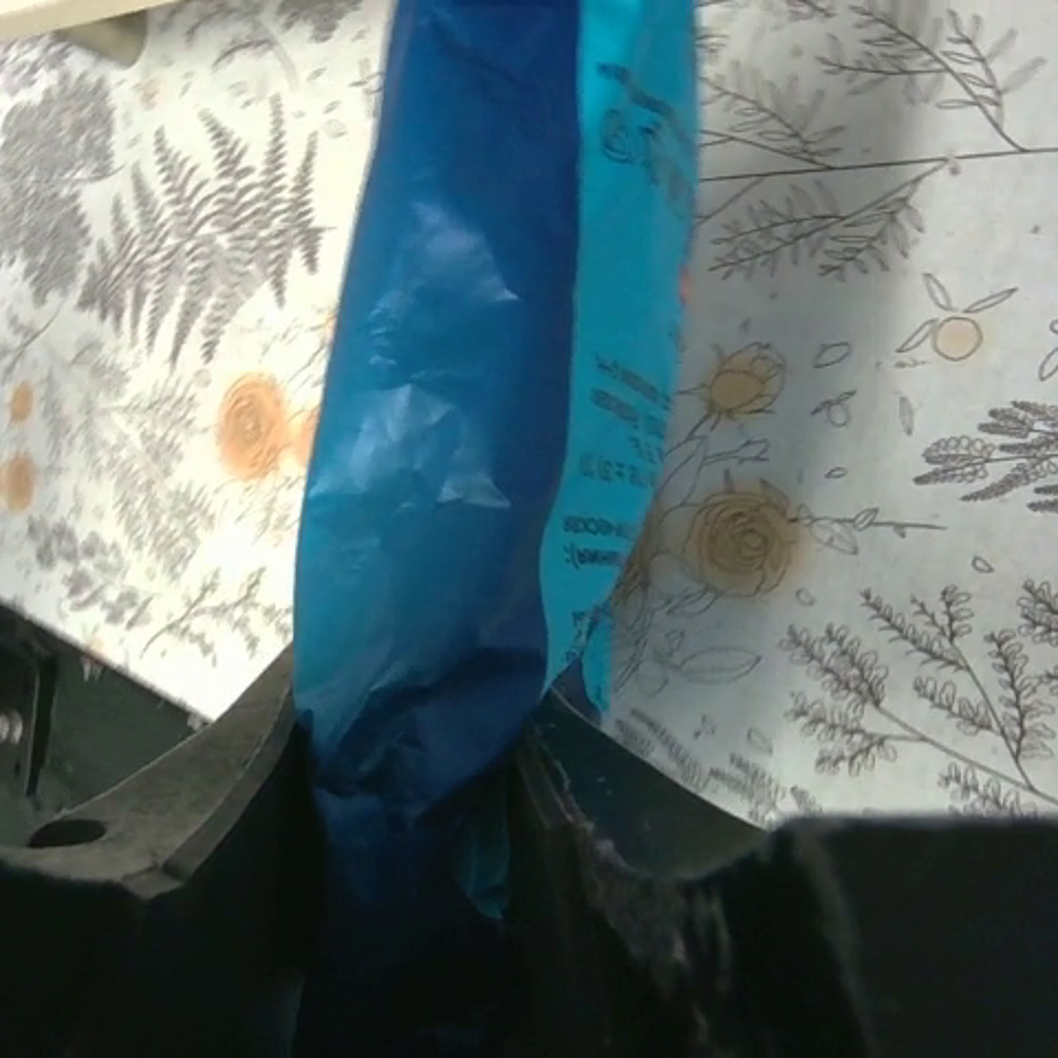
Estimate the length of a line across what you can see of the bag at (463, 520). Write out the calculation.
Actual size ≈ 3.7 cm
Edge pixels: (307, 491), (627, 551)
Size in the image = √((627 - 307)² + (551 - 491)²) = 326 px
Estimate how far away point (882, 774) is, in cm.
21.2
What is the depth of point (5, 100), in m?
0.476
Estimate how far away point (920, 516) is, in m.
0.207
